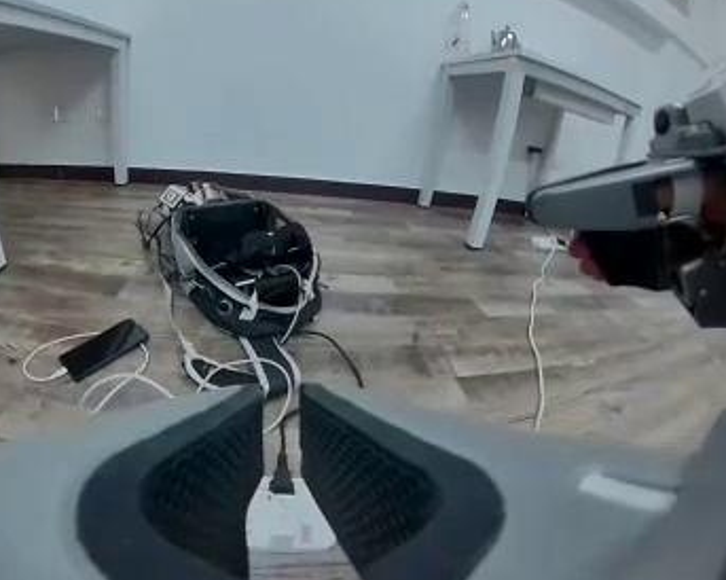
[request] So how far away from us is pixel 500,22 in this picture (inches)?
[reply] 52in
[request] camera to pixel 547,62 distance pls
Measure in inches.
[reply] 37in
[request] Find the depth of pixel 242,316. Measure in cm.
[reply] 61cm
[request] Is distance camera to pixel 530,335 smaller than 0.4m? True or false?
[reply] False
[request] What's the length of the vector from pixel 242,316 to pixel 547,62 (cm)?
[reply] 131cm
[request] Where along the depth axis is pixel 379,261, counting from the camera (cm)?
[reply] 108cm
